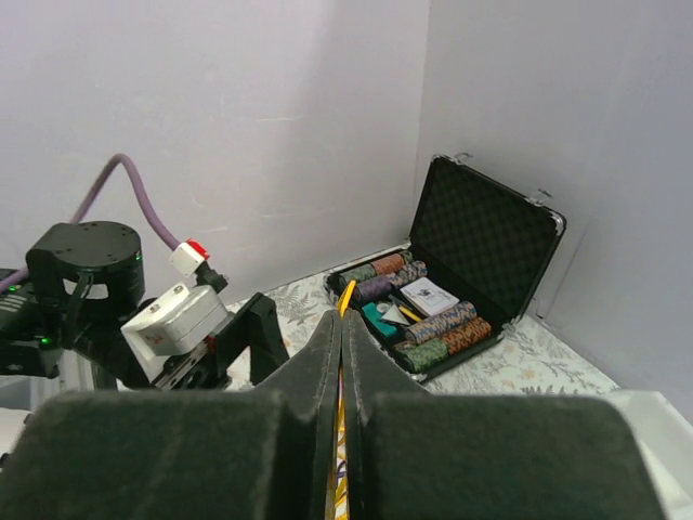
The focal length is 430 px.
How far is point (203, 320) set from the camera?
0.861 ft

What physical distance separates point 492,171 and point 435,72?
23.0 centimetres

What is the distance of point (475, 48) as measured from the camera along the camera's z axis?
74.0cm

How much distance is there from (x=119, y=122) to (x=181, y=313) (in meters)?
0.507

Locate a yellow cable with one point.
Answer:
(344, 299)

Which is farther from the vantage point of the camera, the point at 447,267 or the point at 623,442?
the point at 447,267

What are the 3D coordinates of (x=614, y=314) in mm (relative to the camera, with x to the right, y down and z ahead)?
(427, 80, 673)

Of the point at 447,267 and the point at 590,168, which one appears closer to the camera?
the point at 590,168

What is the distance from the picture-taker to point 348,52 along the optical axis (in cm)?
75.1

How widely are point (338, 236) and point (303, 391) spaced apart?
0.896 m

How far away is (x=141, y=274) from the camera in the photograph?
321 mm

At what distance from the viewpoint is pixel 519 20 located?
656mm

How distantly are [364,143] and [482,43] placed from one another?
0.914ft

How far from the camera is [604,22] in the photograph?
0.557m

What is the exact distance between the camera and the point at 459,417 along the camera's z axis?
1.31 inches

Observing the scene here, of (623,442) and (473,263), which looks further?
(473,263)

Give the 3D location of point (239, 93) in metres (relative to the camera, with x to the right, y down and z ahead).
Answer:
(-0.175, -0.280, 0.694)

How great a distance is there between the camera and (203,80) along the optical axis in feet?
2.148
